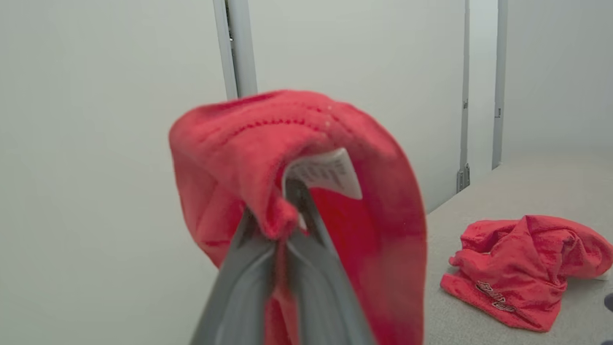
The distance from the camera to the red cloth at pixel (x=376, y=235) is 11.0 centimeters.
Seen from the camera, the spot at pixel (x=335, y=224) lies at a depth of 11.2 centimeters.
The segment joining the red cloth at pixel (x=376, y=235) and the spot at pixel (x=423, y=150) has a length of 125.6 centimeters.
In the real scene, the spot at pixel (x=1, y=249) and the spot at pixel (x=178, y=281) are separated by 29.1 centimeters, point to point.
